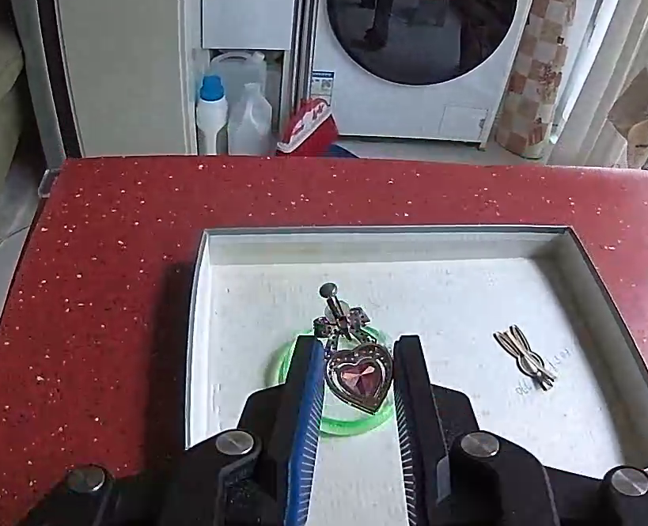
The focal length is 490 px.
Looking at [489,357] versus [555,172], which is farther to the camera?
[555,172]

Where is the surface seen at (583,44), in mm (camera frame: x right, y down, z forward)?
(807, -676, 1260)

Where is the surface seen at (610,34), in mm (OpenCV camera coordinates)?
(767, -608, 1043)

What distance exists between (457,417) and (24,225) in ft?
4.32

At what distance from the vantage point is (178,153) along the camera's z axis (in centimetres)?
105.3

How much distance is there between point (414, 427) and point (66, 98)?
1.08 meters

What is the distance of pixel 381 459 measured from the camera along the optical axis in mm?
269

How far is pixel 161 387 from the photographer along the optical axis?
29.2cm

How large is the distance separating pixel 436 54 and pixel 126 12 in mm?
800

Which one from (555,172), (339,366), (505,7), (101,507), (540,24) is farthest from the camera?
(540,24)

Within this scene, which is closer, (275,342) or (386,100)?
(275,342)

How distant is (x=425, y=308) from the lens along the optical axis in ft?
1.14

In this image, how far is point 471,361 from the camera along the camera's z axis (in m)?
0.32

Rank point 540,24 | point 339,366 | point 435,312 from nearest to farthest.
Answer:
1. point 339,366
2. point 435,312
3. point 540,24

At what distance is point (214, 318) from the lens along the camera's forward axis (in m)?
0.33

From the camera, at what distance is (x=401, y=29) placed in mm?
1135

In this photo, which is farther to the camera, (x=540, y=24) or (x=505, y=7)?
(x=540, y=24)

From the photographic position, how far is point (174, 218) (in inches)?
15.44

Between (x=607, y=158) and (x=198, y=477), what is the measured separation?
4.631 ft

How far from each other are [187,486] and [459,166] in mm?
459

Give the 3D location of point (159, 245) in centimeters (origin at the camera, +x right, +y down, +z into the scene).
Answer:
(-13.0, -1.2, 37.1)

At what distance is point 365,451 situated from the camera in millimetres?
271

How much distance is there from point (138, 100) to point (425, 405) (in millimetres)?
1012
